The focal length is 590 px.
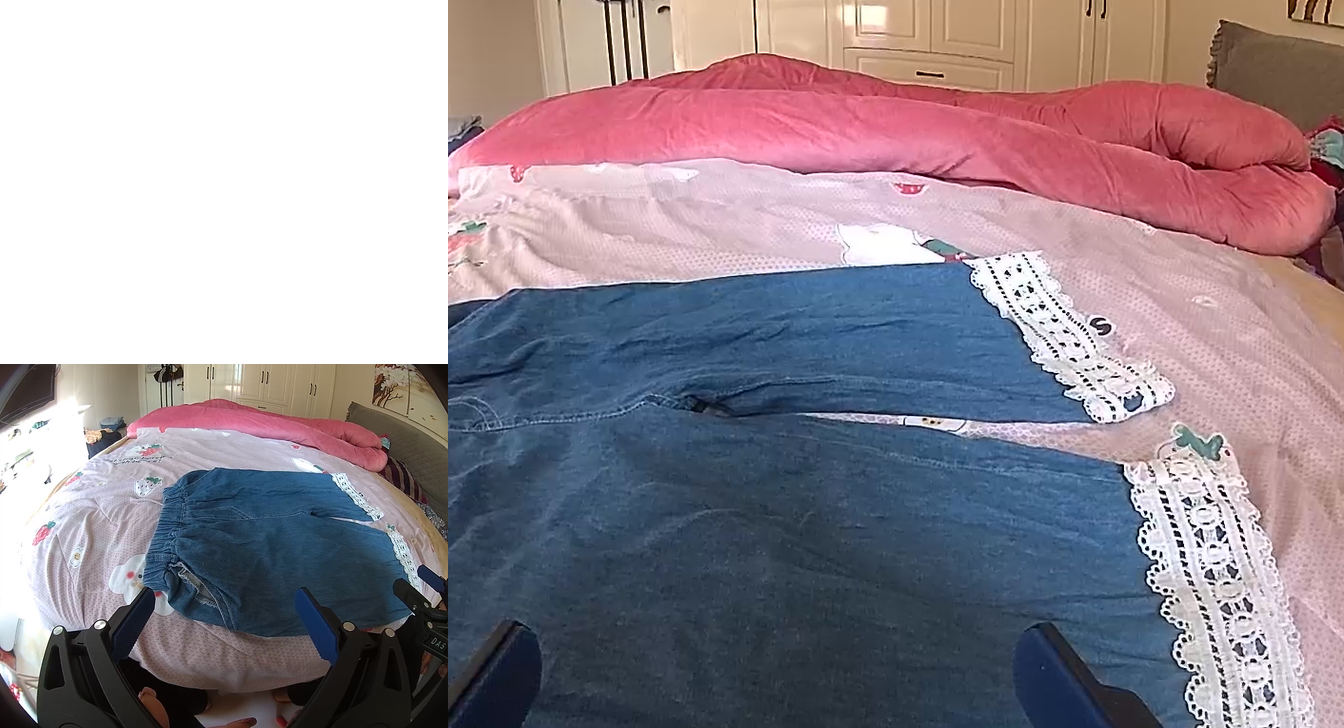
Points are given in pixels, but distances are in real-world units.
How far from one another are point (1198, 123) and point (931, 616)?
44.00 inches

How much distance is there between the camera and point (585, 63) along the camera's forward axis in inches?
110.29

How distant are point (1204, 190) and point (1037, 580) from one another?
2.871ft

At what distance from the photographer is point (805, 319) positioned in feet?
1.256

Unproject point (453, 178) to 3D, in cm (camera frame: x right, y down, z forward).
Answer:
(-76.7, -38.4, 80.7)

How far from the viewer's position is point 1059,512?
0.244 metres

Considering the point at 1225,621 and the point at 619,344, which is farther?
the point at 619,344

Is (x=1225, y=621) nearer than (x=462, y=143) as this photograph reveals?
Yes

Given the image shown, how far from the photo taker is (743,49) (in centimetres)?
243.1

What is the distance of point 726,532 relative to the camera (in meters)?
0.210

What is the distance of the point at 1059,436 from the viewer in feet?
1.002

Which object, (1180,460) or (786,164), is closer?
(1180,460)

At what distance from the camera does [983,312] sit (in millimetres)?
440

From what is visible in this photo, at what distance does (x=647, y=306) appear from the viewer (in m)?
0.385

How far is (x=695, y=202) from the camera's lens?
2.064ft

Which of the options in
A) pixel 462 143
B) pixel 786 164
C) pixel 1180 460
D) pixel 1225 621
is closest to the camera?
pixel 1225 621

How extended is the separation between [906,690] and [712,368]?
0.697ft

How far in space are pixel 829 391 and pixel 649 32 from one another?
133.60 inches

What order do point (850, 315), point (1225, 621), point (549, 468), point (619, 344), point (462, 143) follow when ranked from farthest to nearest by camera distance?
point (462, 143) > point (850, 315) > point (619, 344) > point (549, 468) > point (1225, 621)

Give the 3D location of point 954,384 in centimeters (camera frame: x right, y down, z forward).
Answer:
(3.3, 1.1, 33.4)

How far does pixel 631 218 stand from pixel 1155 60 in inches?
112.06

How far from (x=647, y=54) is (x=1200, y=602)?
3.575 metres

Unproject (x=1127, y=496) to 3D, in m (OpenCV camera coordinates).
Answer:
(0.108, 0.055, 0.250)
